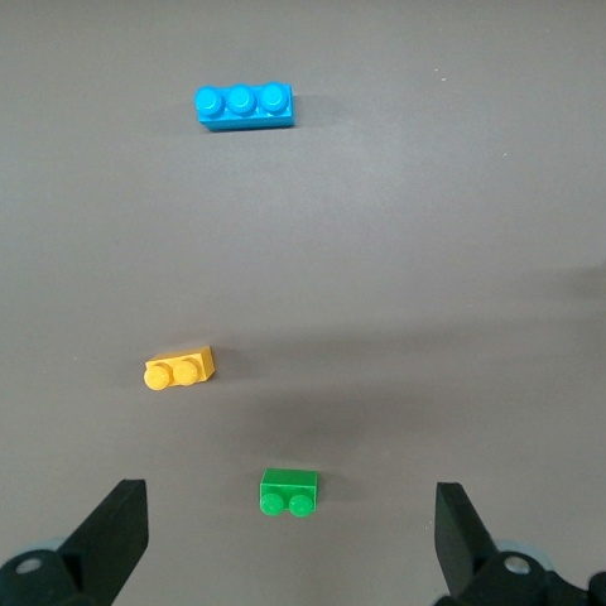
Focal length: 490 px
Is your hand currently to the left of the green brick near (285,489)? no
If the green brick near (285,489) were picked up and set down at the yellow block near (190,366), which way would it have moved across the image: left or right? left
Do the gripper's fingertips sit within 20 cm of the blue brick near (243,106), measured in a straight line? no
